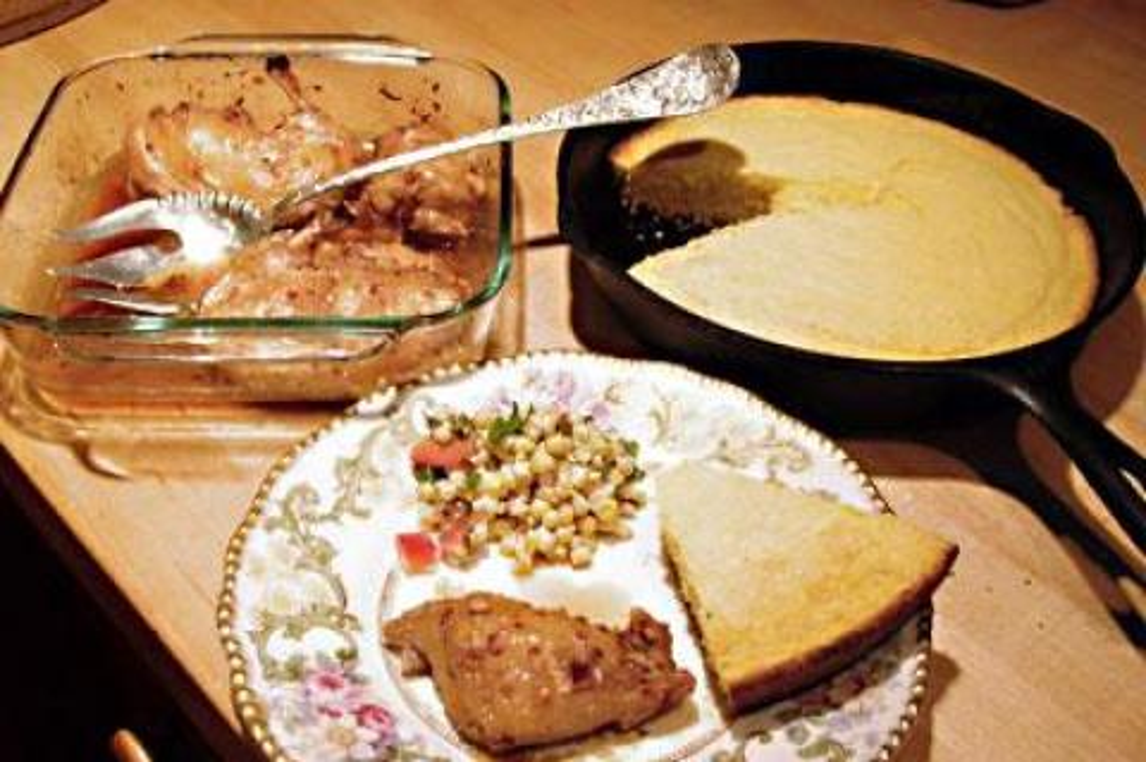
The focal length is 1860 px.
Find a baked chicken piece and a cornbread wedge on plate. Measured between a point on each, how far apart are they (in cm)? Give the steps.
Baked chicken piece: pixel (538, 670), depth ~ 55.1 cm
Cornbread wedge on plate: pixel (789, 579), depth ~ 58.0 cm
Difference in the image plane ~ 8.1 cm
Depth difference = 58.0 - 55.1 = 2.9 cm
Total distance = sqrt(difference in the image plane**2 + depth difference**2) = sqrt(8.1**2 + 2.9**2) = 8.6 cm
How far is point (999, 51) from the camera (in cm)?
90.7
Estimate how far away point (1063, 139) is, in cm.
74.9
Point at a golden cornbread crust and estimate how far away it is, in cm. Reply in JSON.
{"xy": [860, 230], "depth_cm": 71.6}
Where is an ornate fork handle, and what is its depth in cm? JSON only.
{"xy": [578, 113], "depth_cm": 70.2}
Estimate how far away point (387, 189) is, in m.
0.706
